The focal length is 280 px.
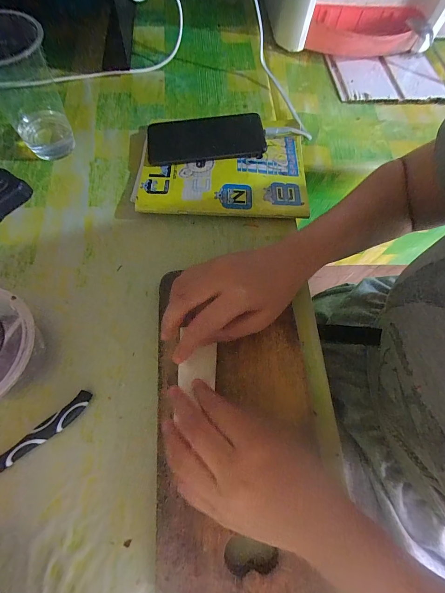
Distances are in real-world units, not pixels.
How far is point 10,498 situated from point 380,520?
409 mm

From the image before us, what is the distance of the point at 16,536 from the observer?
0.736ft

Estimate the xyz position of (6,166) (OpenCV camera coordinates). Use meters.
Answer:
(-0.281, -0.169, 0.369)

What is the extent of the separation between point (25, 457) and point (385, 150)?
0.59m

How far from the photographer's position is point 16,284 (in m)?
0.31

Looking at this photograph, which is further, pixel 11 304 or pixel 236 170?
pixel 236 170

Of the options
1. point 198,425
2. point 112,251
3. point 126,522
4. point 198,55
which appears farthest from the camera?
point 198,55

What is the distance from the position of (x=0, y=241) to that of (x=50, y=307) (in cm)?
10.9

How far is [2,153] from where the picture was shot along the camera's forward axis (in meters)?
0.38

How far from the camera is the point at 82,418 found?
0.26 m

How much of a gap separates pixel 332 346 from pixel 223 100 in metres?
0.41

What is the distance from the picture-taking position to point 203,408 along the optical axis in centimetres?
20.1

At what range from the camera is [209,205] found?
0.34 meters

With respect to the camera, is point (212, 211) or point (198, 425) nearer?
point (198, 425)

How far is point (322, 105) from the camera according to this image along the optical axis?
1.594 ft

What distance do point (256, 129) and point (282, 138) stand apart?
0.122ft

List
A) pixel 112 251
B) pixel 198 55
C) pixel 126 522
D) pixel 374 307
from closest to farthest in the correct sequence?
1. pixel 126 522
2. pixel 112 251
3. pixel 374 307
4. pixel 198 55

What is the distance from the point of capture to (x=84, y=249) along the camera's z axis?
13.01 inches

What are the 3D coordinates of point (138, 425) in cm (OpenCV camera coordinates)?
(-7.7, 11.8, 25.9)

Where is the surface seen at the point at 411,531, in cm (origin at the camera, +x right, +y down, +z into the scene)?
(22.9, 28.5, 34.4)

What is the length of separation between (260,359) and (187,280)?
0.10 m

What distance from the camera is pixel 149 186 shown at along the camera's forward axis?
13.82 inches

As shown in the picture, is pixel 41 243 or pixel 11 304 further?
pixel 41 243
